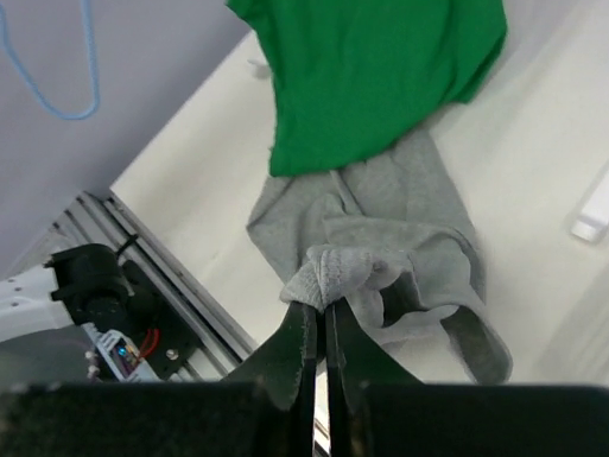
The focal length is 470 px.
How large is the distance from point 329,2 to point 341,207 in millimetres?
248

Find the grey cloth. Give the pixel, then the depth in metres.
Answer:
[406,216], 0.540 metres

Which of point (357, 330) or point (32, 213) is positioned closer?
point (357, 330)

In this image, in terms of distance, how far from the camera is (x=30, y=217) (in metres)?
0.795

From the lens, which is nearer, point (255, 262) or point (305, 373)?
point (305, 373)

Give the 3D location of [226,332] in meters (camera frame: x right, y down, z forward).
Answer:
(-0.099, 0.132, 0.591)

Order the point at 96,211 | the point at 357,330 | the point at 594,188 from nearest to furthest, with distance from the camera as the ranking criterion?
1. the point at 357,330
2. the point at 594,188
3. the point at 96,211

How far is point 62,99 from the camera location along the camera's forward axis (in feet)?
2.408

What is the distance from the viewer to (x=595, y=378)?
0.398 m

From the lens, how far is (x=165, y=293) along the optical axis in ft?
2.140

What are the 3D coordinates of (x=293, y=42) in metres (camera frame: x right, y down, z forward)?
(-0.013, -0.235, 0.591)

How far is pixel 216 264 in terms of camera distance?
2.089 feet

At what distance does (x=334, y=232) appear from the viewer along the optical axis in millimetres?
549

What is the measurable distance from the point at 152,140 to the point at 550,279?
25.75 inches

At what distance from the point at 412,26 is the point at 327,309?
49.4cm

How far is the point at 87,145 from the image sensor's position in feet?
2.609

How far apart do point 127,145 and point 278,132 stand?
361 mm

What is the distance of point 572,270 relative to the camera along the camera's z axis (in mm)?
443
